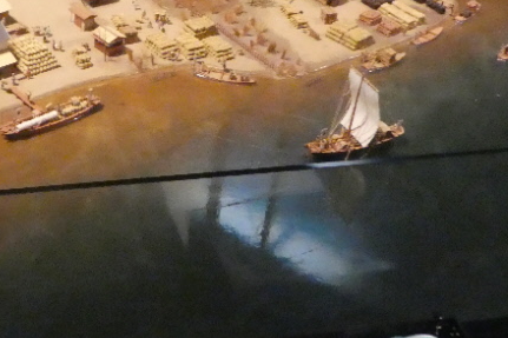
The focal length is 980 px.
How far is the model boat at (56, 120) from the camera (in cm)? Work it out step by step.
Opposite edges: (4, 137), (98, 99)
Physical span ≈ 14.3 cm
Apparent span = √((98 − 4)² + (137 − 99)²) = 101 px
Distance from the camera = focal length × physical span / apparent span = 980 × 14.3 / 101 = 138.8 cm
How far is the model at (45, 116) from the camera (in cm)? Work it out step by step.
Opposite edges: (4, 137), (99, 100)
Physical span ≈ 14.4 cm
Apparent span = √((99 − 4)² + (137 − 100)²) = 102 px
Distance from the camera = focal length × physical span / apparent span = 980 × 14.4 / 102 = 138.4 cm
